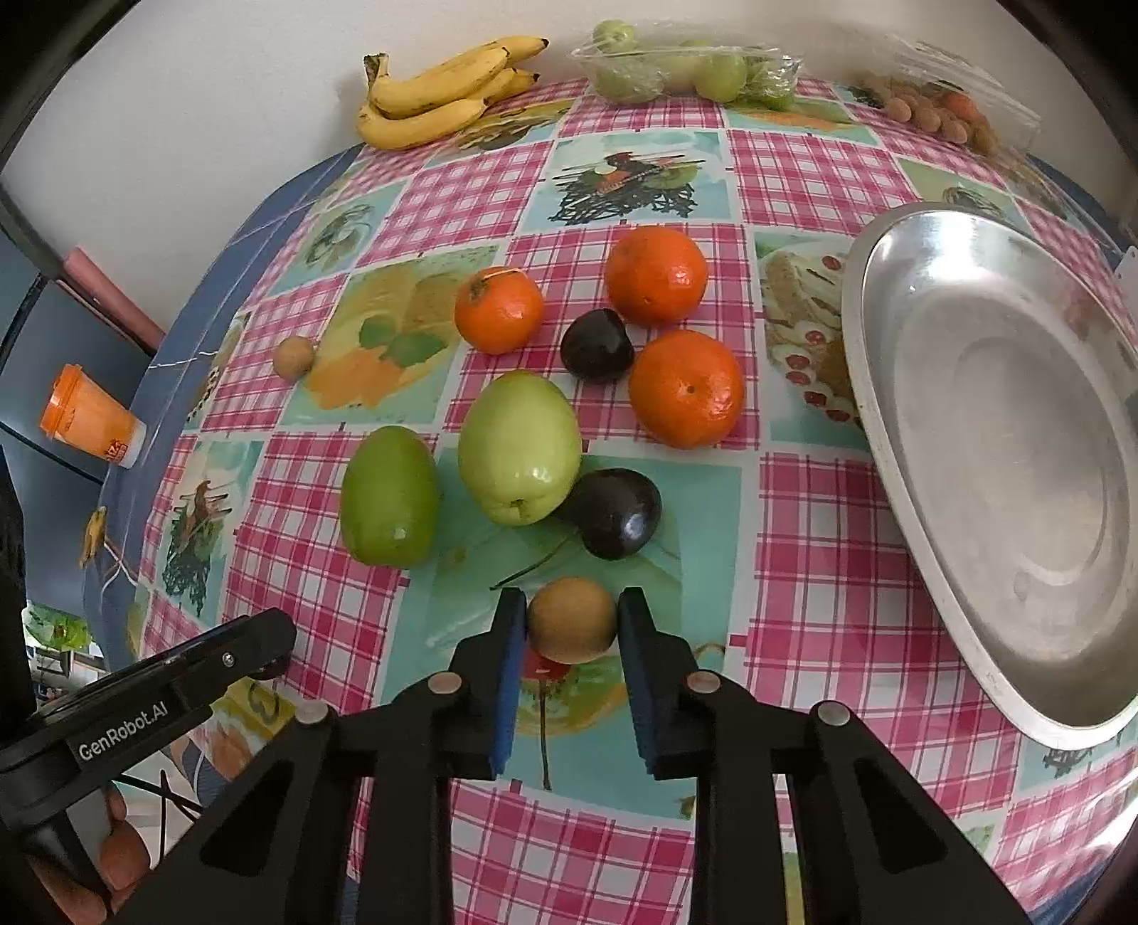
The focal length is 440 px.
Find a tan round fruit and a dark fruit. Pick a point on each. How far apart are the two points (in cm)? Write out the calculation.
Tan round fruit: pixel (570, 621), depth ~ 11.1 cm
Dark fruit: pixel (598, 351), depth ~ 14.6 cm
Offset in the image plane ~ 8.3 cm
Depth offset = 14.6 - 11.1 = 3.5 cm
Total distance = sqrt(offset in the image plane**2 + depth offset**2) = sqrt(8.3**2 + 3.5**2) = 9.0 cm
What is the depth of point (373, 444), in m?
0.142
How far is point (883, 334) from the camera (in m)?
0.125
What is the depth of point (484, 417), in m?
0.125
